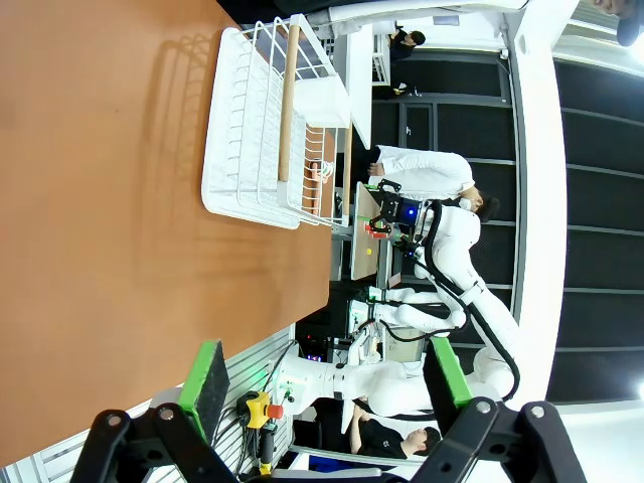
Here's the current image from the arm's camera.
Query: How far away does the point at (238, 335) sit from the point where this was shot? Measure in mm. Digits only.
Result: 647
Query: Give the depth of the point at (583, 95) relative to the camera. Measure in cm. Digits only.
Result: 268.7
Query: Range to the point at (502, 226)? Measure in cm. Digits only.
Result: 300.5
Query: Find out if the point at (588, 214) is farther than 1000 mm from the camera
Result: yes
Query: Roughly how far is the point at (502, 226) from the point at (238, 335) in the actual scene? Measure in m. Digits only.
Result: 2.973
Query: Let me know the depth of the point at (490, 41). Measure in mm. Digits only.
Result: 2993
